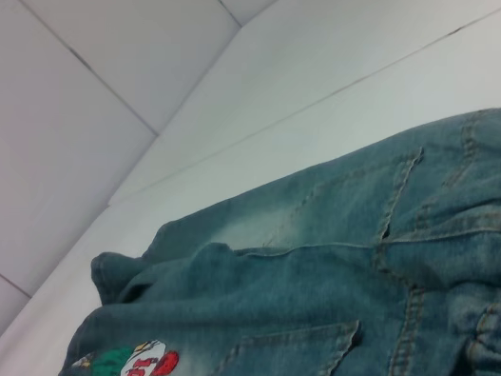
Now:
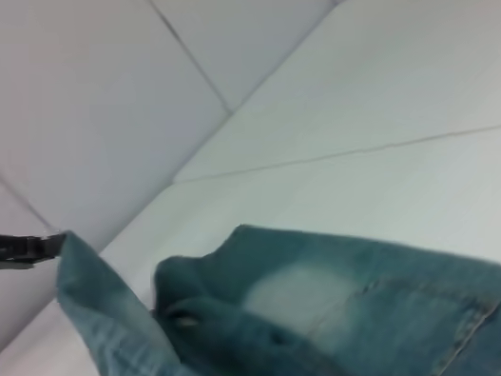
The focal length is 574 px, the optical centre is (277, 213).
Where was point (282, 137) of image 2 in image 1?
[208, 136]
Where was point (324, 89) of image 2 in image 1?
[241, 88]
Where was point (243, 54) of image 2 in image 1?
[161, 78]
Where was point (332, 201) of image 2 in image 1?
[259, 164]
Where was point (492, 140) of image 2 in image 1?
[392, 72]
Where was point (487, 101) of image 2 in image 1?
[383, 47]
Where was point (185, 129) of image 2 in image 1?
[113, 155]
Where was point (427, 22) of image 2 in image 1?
[324, 12]
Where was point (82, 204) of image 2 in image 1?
[15, 239]
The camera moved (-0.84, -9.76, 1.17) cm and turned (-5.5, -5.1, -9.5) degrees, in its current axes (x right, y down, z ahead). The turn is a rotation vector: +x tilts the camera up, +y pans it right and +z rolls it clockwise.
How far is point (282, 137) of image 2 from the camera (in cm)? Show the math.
Same point in image 1: (208, 136)
Lens distortion: small
Corrected for the turn = (208, 136) rotated by (5.5, 5.1, 9.5) degrees = (277, 74)
Disparity in y = 74 - 137 = -63 px
Pixels from centre = 74 - 213 = -139 px
Depth = (focal length * move down - pixels from centre * move ahead) / disparity = (574 * (-9.76) - (-139) * 1.17) / (-63) = (-5602.24 - (-162.63)) / (-63) = -5439.61 / (-63) = 86.3 cm
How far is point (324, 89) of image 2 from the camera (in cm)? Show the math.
Same point in image 1: (241, 88)
Lens distortion: small
Corrected for the turn = (241, 88) rotated by (5.5, 5.1, 9.5) degrees = (318, 29)
Disparity in y = 29 - 89 = -60 px
Pixels from centre = 29 - 213 = -184 px
Depth = (focal length * move down - pixels from centre * move ahead) / disparity = (574 * (-9.76) - (-184) * 1.17) / (-60) = (-5602.24 - (-215.28)) / (-60) = -5386.96 / (-60) = 89.8 cm
